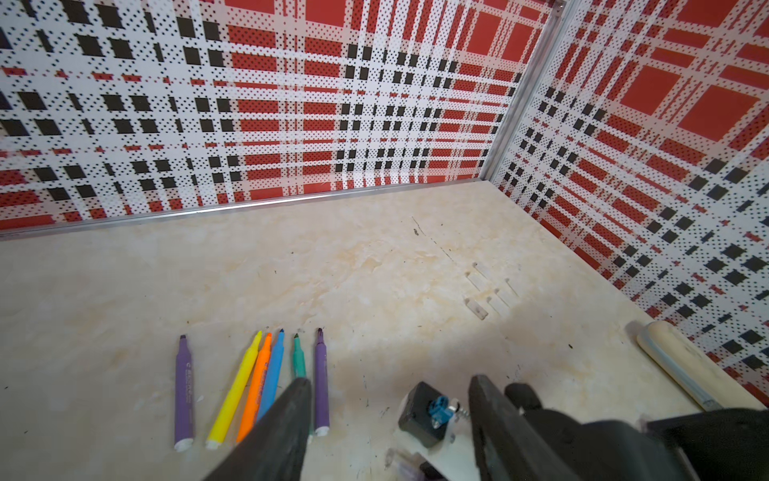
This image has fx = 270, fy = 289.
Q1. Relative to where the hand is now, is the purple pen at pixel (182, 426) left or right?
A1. From what I can see, left.

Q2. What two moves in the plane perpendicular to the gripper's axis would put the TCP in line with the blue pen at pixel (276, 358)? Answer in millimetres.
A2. The in-plane displacement from the gripper axis to the blue pen at pixel (276, 358) amounts to 141 mm to the left and 191 mm down.

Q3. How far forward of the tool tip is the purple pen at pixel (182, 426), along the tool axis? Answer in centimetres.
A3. The purple pen at pixel (182, 426) is 10.0 cm ahead.

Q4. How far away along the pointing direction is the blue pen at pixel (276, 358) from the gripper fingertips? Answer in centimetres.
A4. Approximately 17.6 cm.

